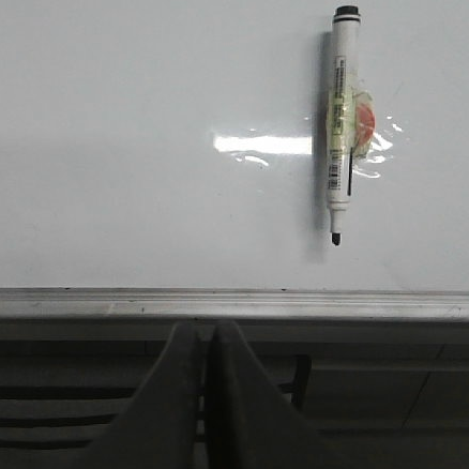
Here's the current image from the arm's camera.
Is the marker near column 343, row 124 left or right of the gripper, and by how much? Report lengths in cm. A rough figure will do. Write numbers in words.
eight centimetres right
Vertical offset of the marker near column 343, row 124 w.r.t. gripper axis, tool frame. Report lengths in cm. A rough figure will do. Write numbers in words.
one centimetre up
